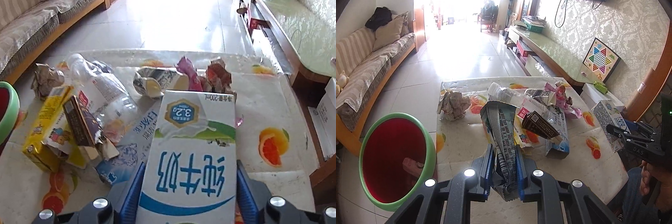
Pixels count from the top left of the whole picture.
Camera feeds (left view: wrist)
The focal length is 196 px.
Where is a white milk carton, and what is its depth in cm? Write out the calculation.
Pixel: (191, 170)
Opposite edges: (144, 171), (236, 182)
Apparent size = √((236 − 144)² + (182 − 171)²) = 93 px
Physical size ≈ 5.0 cm
Distance from the camera = focal length × physical size ÷ apparent size = 196 × 5.0 ÷ 93 = 10.5 cm
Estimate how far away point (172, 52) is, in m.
0.429
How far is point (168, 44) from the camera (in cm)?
130.3
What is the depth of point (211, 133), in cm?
11.6
